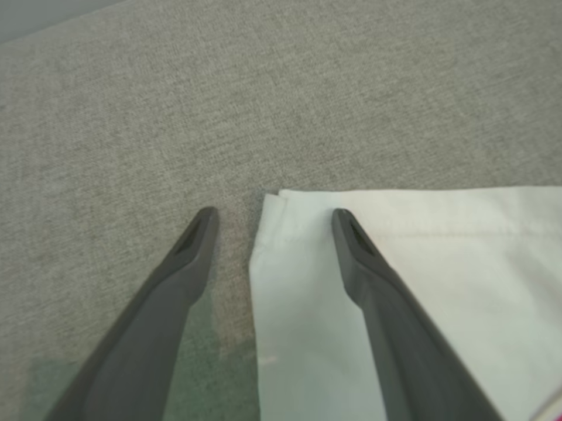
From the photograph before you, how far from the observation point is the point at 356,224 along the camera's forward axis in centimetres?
9.5

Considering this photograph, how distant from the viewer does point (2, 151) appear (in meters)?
0.102

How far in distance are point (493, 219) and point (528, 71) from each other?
7.1 centimetres

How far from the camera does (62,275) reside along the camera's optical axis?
9.4cm

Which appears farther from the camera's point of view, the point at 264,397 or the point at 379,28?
the point at 379,28

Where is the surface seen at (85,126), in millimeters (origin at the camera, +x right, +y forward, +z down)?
(-76, 105, -33)

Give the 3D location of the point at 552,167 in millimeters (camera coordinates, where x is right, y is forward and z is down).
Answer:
(107, 112, -17)

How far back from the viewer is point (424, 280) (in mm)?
101

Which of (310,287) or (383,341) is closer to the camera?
(383,341)

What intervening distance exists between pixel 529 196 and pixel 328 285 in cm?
8.3

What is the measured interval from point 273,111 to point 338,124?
26mm

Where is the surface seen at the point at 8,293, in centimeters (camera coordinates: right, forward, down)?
(-9.5, 9.2, 2.9)

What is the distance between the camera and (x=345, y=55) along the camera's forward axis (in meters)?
0.117

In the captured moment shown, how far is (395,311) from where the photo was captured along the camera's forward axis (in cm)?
6.8

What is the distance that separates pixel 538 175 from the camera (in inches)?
4.39

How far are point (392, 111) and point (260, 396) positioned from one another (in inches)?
4.44

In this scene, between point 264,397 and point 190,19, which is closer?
point 264,397

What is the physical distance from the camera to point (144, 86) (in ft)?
0.361

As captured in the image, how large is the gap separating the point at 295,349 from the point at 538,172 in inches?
4.49

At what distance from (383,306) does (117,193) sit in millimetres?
94

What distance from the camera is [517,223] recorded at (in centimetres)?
10.5

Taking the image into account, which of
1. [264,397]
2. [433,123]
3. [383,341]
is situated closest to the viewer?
[383,341]

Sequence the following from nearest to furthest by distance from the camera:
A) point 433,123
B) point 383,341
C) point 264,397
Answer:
point 383,341
point 264,397
point 433,123
